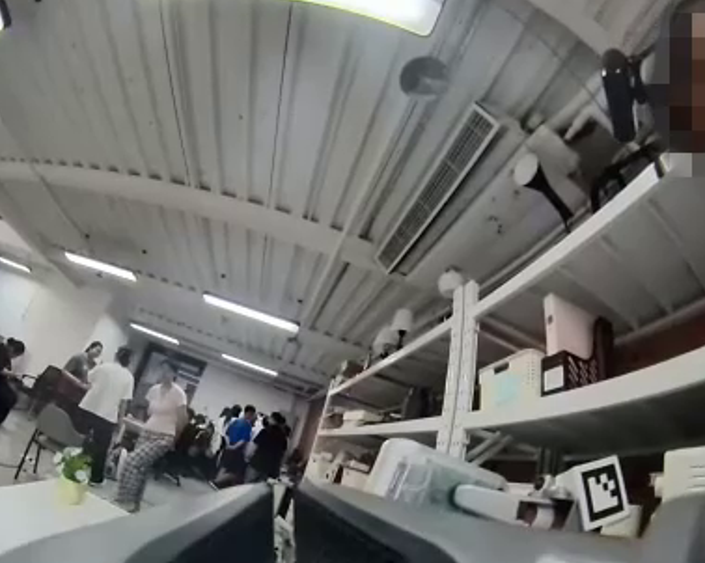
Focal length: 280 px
**Please compare pixel (116, 396) and pixel (82, 297) and say which is nearer to the camera. Tell me briefly.**
Closer: pixel (116, 396)

**What depth would a depth sensor at the camera report for pixel (353, 336)? Answer in a sentence.**
It's 4.08 m away.

**Give the depth of pixel (349, 347) relative to the camera. Tell me briefly.**
About 4.25 m.

**How far is pixel (334, 278) from pixel (260, 474)? Tell me briefly.**
About 2.82 m, straight-line.

